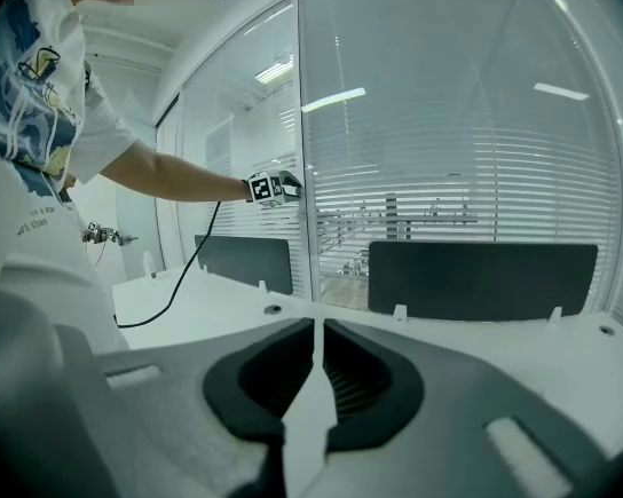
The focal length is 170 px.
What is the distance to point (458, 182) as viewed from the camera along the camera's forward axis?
374 millimetres

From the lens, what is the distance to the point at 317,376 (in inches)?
13.56

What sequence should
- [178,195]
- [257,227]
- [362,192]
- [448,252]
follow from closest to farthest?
1. [178,195]
2. [448,252]
3. [362,192]
4. [257,227]

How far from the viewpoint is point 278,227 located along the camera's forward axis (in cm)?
70.5

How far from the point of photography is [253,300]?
0.700 meters

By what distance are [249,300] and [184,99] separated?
1.783 meters

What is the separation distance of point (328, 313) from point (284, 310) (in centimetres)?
15.9

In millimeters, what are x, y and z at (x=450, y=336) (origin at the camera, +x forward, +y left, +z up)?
(372, -374, -247)

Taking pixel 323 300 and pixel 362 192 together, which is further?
pixel 323 300

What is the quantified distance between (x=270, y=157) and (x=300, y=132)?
0.560ft

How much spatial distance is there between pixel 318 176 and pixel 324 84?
0.376 meters

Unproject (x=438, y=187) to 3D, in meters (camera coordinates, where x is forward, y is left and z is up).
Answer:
(0.408, -0.364, 0.171)

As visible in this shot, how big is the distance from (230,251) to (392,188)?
31.16 inches

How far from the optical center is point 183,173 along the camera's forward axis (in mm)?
316

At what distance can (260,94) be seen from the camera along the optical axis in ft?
2.048

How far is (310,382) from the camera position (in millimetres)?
328

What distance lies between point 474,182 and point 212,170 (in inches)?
47.77

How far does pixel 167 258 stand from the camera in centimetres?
170.0

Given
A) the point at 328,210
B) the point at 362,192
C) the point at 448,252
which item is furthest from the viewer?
the point at 328,210

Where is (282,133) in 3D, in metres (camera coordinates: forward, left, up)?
(0.611, 0.123, 0.469)

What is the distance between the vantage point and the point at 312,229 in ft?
2.081

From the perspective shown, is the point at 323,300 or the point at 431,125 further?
the point at 323,300

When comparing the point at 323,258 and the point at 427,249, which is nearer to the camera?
the point at 427,249
